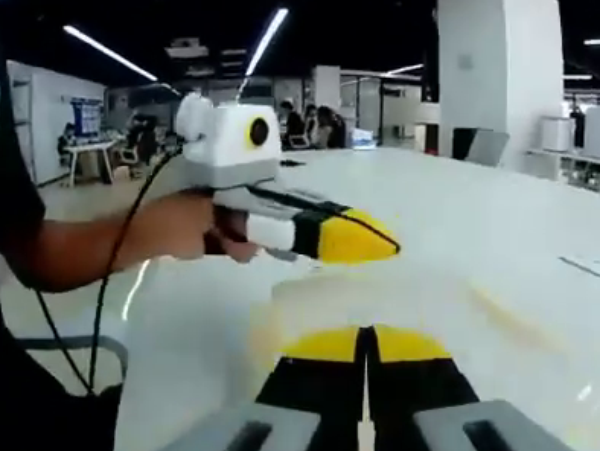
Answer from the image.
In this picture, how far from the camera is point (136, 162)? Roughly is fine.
approx. 514 cm

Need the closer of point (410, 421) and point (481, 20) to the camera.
point (410, 421)

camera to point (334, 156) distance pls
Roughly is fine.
approx. 165 cm

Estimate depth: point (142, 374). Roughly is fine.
approx. 25 cm

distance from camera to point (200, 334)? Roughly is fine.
approx. 31 cm

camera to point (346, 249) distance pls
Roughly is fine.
approx. 21 cm

